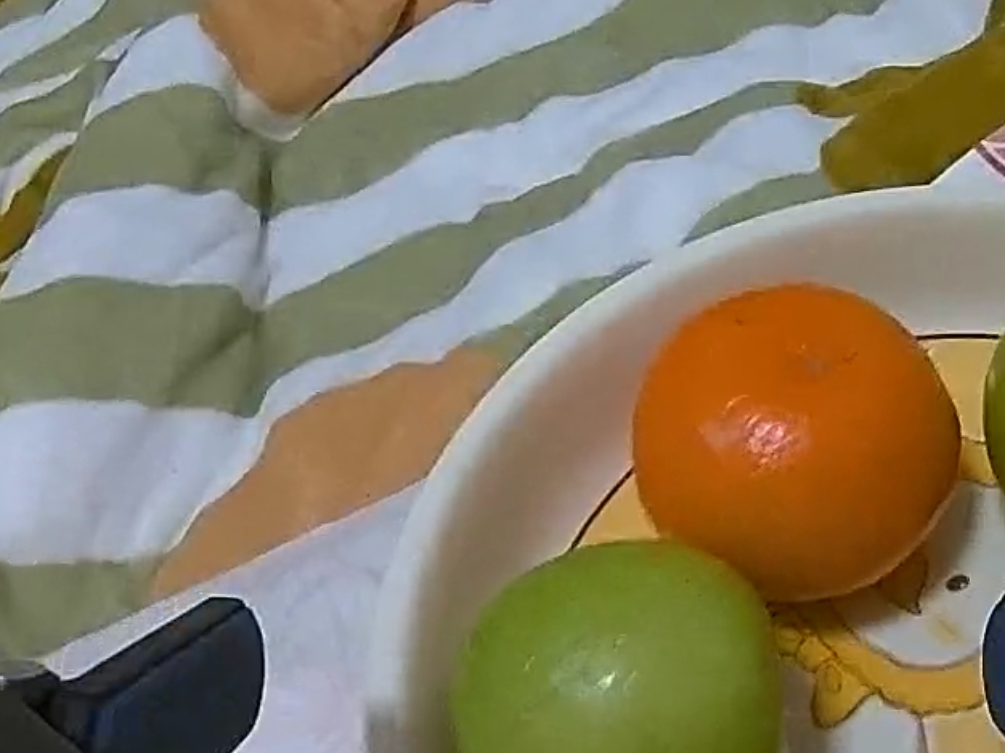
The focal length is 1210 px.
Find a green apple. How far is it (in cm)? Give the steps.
Position in the image: (612, 708)
Edge pixels: (451, 727), (779, 702)
Span in pixels = √((779 - 451)² + (727 - 702)²) = 329 px
Actual span ≈ 4.7 cm
Distance = focal length · actual span / span in pixels = 1210 · 4.7 / 329 = 17.3 cm
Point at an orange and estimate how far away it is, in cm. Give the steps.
Position in the image: (800, 440)
Edge pixels: (660, 352), (934, 522)
Span in pixels = √((934 - 660)² + (522 - 352)²) = 322 px
Actual span ≈ 5.6 cm
Distance = focal length · actual span / span in pixels = 1210 · 5.6 / 322 = 21.0 cm
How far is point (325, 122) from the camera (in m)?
0.682
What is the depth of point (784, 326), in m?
0.204
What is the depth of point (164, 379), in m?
0.514
